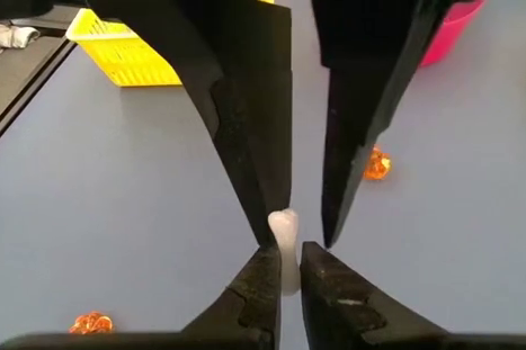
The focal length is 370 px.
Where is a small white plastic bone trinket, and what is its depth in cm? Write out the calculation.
Location: (285, 232)
Edges: (282, 211), (288, 295)
Size in pixels = sqrt((288 - 282)^2 + (295 - 211)^2) = 84 px
Real size: about 2.5 cm
Distance from the camera = focal length * real size / size in pixels = 370 * 2.5 / 84 = 11.0 cm
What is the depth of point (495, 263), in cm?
20.8
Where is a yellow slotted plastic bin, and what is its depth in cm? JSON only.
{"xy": [127, 54], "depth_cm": 27.6}
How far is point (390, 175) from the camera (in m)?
0.25
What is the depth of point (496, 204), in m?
0.23
